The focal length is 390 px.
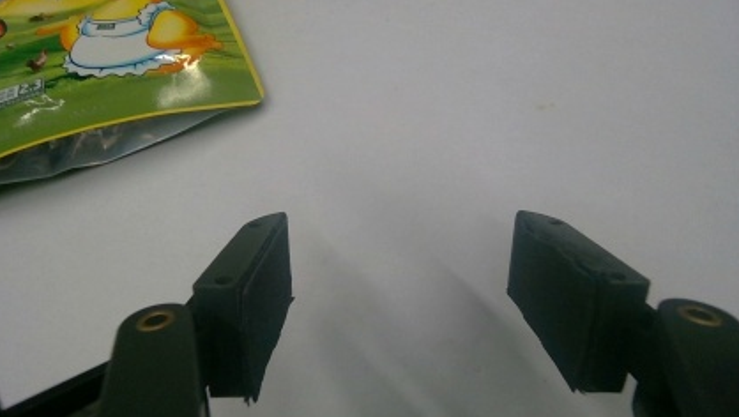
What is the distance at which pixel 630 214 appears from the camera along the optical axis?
134 millimetres

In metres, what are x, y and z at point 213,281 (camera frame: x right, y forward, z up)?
(-0.027, 0.067, -0.013)

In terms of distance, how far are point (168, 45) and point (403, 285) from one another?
13.9 centimetres

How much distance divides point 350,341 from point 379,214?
4.5cm

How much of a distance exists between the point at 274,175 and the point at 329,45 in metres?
0.081

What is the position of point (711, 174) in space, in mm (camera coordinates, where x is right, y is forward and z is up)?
(127, 142, 13)

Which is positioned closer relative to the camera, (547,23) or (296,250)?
(296,250)

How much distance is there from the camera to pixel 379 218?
137 mm

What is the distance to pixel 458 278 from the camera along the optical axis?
0.124 metres

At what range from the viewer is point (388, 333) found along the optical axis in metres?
0.116

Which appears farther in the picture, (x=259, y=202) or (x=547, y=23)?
(x=547, y=23)

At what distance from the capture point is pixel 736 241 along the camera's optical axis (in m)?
0.128

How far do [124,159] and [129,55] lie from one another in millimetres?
42

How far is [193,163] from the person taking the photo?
153 millimetres

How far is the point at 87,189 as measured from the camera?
148 mm

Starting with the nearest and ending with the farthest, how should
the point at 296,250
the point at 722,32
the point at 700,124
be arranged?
1. the point at 296,250
2. the point at 700,124
3. the point at 722,32

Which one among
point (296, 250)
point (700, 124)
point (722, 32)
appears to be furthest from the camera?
point (722, 32)

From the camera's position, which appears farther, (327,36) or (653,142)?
(327,36)

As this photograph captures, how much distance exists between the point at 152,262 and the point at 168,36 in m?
0.099

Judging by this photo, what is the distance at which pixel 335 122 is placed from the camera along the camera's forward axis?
16.1 centimetres

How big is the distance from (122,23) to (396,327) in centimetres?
17.1

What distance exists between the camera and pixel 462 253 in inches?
5.07

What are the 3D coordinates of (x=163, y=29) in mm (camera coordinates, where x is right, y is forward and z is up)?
(-89, 166, 78)
